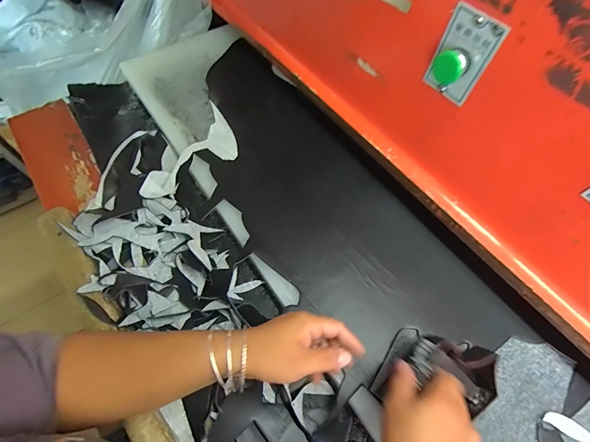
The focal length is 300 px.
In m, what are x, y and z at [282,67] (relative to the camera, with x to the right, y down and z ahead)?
(-0.026, -0.304, 0.589)

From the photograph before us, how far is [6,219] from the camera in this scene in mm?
1312

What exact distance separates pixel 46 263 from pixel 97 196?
123.6 cm

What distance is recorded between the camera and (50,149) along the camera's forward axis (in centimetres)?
67.9

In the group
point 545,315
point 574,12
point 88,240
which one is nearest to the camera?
point 574,12

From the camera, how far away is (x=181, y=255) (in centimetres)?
46.6

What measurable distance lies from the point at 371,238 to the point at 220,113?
1.303ft

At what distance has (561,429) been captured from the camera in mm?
367

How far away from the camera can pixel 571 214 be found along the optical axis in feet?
1.060

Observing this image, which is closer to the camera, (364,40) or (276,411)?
(276,411)

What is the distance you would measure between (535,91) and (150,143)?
60.9 centimetres

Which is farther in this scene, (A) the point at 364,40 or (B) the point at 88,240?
(A) the point at 364,40

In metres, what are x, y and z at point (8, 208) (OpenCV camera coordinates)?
(-1.270, -0.057, 1.315)

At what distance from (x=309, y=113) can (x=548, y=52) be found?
0.500 metres

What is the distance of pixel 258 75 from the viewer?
0.669 meters

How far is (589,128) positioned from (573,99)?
31 mm

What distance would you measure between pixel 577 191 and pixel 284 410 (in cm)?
42.5

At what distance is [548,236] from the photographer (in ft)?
1.161

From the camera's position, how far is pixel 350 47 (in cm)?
51.5

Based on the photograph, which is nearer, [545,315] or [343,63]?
[545,315]

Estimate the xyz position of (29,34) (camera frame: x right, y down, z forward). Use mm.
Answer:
(-892, -629, 999)

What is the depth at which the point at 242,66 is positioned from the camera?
0.665 metres

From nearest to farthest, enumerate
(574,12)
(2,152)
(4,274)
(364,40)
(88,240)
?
(574,12) → (88,240) → (364,40) → (2,152) → (4,274)
